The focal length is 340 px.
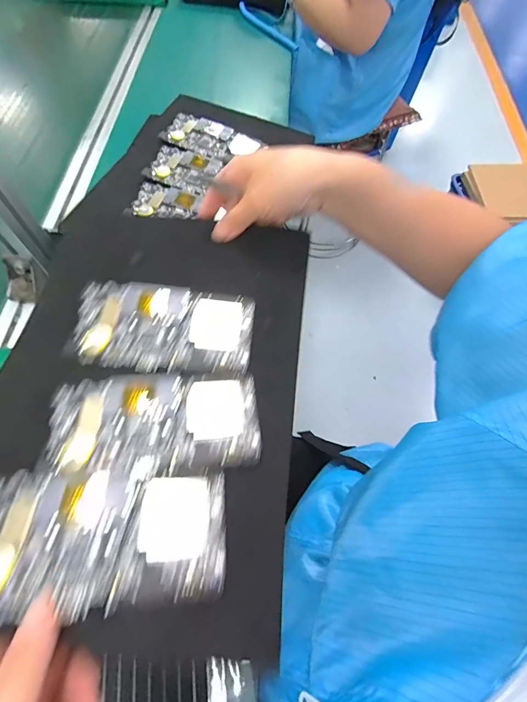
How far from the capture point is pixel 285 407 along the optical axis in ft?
0.966

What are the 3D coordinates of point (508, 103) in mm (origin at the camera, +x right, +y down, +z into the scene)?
(1093, -1105, 1527)

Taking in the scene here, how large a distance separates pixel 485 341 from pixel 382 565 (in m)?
0.178

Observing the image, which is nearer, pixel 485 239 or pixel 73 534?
pixel 73 534

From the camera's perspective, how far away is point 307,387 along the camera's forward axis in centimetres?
109.2

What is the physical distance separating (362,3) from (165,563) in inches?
35.43

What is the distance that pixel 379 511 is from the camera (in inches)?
10.00

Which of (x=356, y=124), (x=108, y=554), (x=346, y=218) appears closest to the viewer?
(x=108, y=554)

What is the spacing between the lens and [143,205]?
1.470ft

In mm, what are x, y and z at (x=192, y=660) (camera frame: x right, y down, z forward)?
(-61, 264, 292)

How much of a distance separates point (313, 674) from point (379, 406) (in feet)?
2.839

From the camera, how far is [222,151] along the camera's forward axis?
0.508m

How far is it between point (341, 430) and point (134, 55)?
1028mm

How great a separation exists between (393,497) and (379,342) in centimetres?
78.3

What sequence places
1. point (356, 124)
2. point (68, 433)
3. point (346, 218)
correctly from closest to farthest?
1. point (68, 433)
2. point (346, 218)
3. point (356, 124)

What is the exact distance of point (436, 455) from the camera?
234 mm

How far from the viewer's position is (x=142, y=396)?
0.896ft

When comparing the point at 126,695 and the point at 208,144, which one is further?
the point at 208,144

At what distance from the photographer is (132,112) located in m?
0.600

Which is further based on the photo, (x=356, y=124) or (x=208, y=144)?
(x=356, y=124)

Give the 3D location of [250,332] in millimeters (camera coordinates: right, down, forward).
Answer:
(-12, -17, 312)

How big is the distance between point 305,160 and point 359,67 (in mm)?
719

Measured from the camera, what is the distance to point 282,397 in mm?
297
